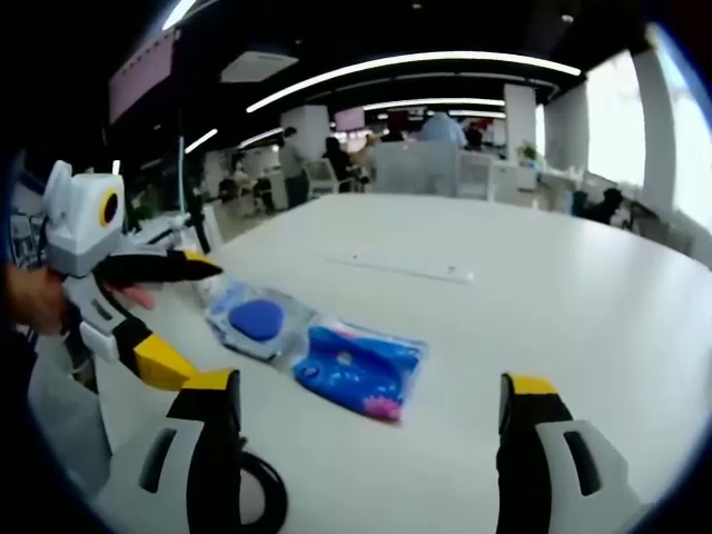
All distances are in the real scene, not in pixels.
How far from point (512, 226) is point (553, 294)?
332mm

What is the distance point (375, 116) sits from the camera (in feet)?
15.51

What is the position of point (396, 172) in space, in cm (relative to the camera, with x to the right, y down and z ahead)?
(16.0, -52.1, 117.2)

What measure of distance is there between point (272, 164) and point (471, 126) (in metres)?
4.79

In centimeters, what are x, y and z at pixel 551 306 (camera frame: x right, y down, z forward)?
(29.5, 5.7, 28.9)

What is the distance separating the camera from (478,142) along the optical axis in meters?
4.37

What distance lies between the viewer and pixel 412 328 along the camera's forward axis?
11.93 inches

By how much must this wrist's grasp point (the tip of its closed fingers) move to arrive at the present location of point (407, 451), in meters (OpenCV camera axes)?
(0.026, 0.106, 0.036)

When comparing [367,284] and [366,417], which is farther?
[367,284]

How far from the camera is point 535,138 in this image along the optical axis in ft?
11.66

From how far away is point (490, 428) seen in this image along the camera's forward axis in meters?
0.17

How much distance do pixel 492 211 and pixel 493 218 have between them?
0.08 meters

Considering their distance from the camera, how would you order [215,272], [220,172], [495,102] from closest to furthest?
[215,272] → [495,102] → [220,172]

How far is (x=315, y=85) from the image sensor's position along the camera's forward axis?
4.07 m

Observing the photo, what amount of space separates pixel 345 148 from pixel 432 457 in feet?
10.77

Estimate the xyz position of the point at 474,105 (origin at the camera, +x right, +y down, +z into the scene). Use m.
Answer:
(2.557, -3.932, 4.132)

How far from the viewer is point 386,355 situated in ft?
0.76

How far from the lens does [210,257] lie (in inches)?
24.07

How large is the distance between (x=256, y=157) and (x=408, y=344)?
5821mm

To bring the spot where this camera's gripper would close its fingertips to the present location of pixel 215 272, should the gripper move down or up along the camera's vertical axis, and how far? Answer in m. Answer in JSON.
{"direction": "up", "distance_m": 0.054}

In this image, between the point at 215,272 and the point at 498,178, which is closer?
the point at 215,272

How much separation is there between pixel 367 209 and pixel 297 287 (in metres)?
0.48

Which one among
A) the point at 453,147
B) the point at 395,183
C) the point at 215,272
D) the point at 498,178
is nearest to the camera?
the point at 215,272

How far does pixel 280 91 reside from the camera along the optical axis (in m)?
3.61

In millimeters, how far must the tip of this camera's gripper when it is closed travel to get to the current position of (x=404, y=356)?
102

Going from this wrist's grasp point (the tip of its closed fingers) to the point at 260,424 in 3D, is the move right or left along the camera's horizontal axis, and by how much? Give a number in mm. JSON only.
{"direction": "left", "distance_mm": 123}

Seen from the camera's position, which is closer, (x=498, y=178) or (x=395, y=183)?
(x=395, y=183)
